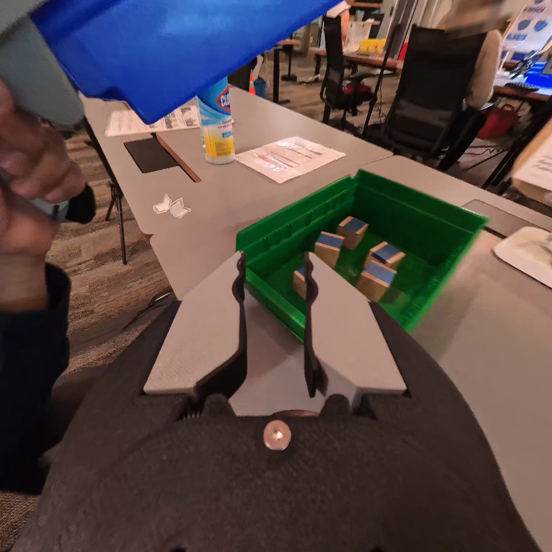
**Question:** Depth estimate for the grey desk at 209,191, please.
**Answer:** Roughly 55.4 centimetres.

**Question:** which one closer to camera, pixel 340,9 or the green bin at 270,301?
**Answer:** That's the green bin at 270,301.

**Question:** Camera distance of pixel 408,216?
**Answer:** Somewhere near 38.7 centimetres.

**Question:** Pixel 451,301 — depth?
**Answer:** 35.2 centimetres.

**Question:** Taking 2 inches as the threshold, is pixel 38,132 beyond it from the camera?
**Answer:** Yes

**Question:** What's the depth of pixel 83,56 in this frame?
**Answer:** 13.1 centimetres or so.

